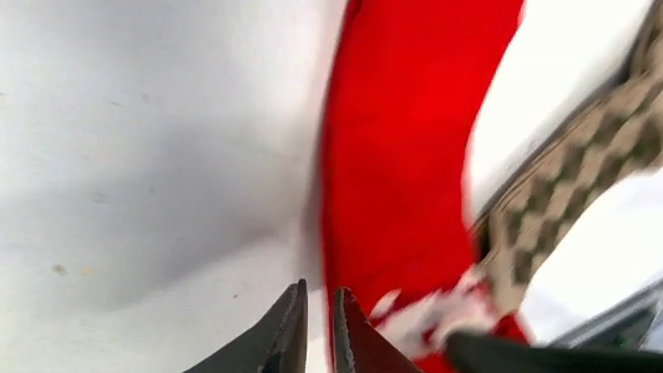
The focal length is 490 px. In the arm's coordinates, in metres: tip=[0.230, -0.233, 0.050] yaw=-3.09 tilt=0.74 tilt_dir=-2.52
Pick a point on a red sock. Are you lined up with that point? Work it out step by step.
Red sock: at (431, 21)
Going straight down, the gripper lands at: (256, 242)
Error right in the image ≈ 0.071 m
Error up in the image ≈ 0.070 m
Image right, in the arm's axes = (cos(yaw), sin(yaw)) = (cos(-3.09), sin(-3.09)) = (-0.999, -0.052)
Image up, in the arm's axes = (-sin(yaw), cos(yaw)) = (0.052, -0.999)
Move = error right × image right + error up × image up = 0.071 × (-0.999, -0.052) + 0.070 × (0.052, -0.999) = (-0.067, -0.074) m
New position = tip + move = (0.230, -0.233) + (-0.067, -0.074) = (0.163, -0.307) m
Length of the move = √((-0.067)² + (-0.074)²) = 0.100 m
Lined up (within 0.02 m)? 0.100 ≥ 0.02, so no
